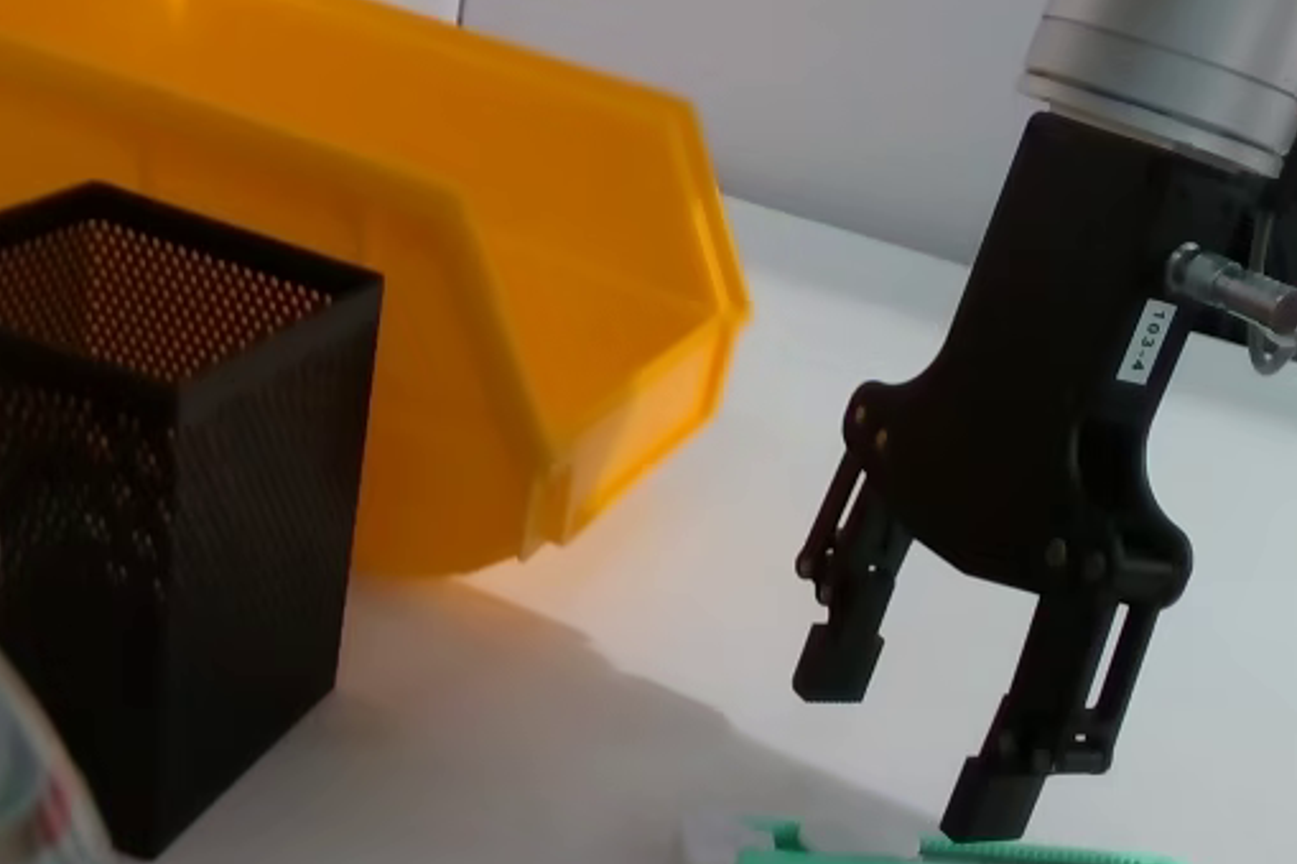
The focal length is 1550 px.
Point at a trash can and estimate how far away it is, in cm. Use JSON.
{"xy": [220, 574], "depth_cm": 30.5}
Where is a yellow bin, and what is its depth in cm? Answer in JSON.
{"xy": [531, 194], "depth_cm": 50.0}
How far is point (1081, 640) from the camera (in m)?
0.316
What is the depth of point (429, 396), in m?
0.384
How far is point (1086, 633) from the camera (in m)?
0.315
